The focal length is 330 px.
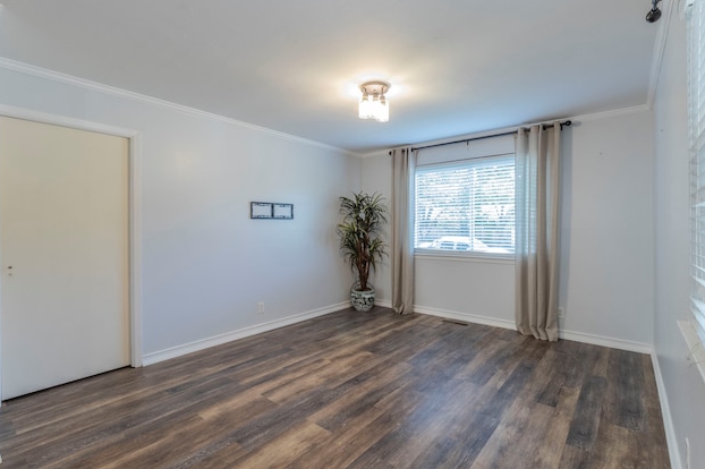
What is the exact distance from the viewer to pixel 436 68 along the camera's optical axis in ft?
8.36

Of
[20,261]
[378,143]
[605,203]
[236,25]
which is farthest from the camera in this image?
[378,143]

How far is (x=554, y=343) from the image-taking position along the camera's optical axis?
144 inches

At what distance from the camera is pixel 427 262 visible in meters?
4.96

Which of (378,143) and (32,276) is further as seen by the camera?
(378,143)

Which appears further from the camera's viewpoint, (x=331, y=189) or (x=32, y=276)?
(x=331, y=189)

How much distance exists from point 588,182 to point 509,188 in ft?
2.74

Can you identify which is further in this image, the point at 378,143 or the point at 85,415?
the point at 378,143

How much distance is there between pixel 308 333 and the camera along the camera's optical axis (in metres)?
4.08

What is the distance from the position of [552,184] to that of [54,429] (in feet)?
15.8

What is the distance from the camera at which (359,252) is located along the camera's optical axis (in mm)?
5170

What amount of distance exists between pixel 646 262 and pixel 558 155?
139cm

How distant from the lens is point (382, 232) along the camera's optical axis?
17.7ft

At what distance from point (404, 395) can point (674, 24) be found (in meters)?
2.81

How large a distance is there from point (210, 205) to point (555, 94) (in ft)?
11.9

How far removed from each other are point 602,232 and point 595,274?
0.46 meters

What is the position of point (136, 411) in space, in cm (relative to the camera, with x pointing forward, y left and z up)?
(237, 154, -127)

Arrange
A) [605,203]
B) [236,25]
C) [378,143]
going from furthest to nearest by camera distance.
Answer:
[378,143] → [605,203] → [236,25]

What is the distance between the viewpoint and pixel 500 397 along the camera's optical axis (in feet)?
8.33

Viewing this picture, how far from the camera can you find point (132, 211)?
3.10 metres

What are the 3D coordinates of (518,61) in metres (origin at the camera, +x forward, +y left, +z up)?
(2.44, -1.23, 1.28)

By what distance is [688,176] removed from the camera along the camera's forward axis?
1.40m

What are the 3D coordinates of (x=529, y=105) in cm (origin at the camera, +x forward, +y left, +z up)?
(333, -180, 130)
